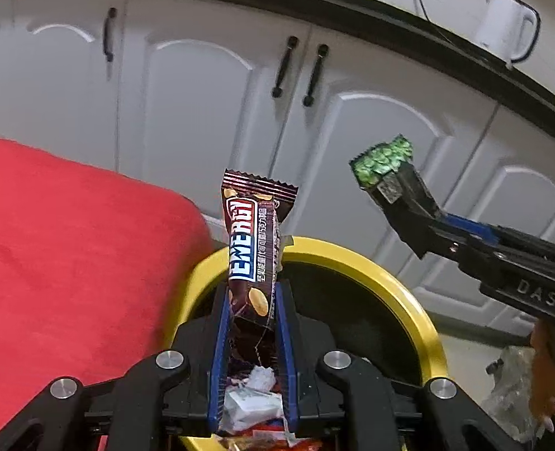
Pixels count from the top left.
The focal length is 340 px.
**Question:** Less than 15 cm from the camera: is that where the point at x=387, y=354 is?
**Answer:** No.

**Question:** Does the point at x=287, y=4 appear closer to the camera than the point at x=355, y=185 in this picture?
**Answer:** Yes.

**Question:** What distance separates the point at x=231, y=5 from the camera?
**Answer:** 53.9 cm.

